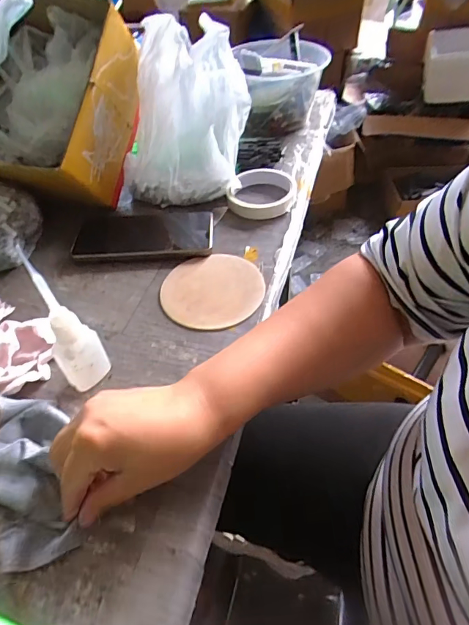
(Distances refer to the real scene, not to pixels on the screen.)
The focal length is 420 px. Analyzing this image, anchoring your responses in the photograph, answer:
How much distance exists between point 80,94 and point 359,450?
0.55 metres

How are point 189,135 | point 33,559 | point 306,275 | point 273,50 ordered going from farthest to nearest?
point 306,275
point 273,50
point 189,135
point 33,559

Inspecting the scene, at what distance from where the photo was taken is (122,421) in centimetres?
26.6

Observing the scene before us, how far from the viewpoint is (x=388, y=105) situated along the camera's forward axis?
153.0 cm

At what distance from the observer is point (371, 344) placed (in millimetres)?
349

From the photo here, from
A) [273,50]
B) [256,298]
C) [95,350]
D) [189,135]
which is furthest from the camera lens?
[273,50]

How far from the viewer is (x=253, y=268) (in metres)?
0.46

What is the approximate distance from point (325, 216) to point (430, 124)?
1.591 feet

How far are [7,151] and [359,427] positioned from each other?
0.55m

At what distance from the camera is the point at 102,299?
443 mm

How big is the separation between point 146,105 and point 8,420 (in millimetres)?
376

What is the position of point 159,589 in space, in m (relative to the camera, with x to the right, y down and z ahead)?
(-0.047, 0.174, 0.264)

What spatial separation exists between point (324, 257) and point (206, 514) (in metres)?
1.33

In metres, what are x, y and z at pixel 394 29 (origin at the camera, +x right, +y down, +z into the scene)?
(0.687, -1.215, 1.800)

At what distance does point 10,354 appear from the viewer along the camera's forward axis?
0.38m

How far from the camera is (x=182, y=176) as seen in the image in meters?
0.54

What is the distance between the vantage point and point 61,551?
0.904 ft

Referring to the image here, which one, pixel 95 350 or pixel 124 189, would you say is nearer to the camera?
pixel 95 350

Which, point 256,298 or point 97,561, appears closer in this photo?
point 97,561

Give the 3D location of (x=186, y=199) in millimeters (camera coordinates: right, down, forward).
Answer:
(-61, -144, 533)

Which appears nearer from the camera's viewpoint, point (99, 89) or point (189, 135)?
point (99, 89)

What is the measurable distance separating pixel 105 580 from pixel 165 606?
0.04 meters

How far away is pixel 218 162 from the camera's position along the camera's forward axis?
531mm
